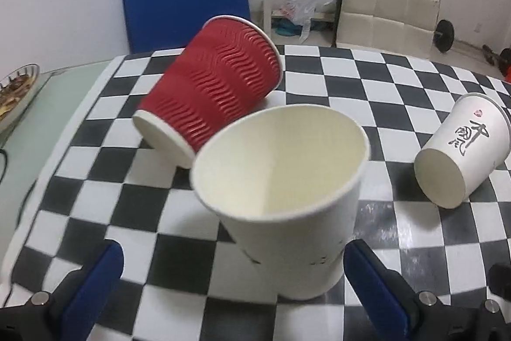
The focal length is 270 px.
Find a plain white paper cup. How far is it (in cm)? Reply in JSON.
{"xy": [285, 198], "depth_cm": 13.6}
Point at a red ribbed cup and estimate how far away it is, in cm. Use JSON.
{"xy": [213, 85], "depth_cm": 19.5}
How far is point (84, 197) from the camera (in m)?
0.21
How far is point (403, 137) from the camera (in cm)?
22.0
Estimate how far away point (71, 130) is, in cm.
26.9
